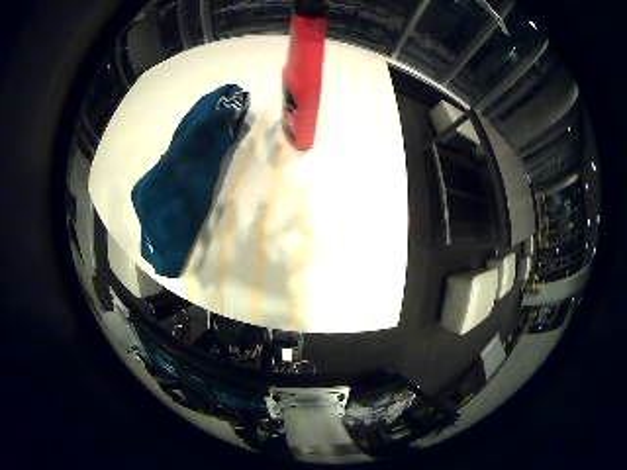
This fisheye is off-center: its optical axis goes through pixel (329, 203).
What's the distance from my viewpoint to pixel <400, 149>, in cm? 34.6 cm
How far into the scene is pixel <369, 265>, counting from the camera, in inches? 9.6 in
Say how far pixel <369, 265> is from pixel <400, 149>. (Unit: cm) 28.2 cm
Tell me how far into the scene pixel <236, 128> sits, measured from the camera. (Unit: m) 0.225 m
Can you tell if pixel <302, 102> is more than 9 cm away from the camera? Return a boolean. True
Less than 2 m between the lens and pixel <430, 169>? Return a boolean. True
